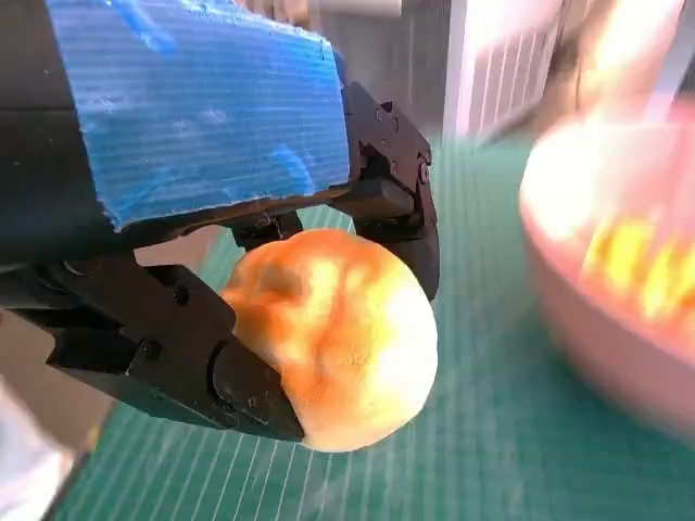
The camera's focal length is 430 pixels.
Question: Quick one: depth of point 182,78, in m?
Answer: Close to 0.057 m.

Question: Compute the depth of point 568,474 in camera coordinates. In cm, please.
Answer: About 20.3 cm.

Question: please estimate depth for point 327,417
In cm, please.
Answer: The depth is 10.8 cm.

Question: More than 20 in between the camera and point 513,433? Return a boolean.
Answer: False

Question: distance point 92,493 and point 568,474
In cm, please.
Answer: I'd say 23.4 cm.

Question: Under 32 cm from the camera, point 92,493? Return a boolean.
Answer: True

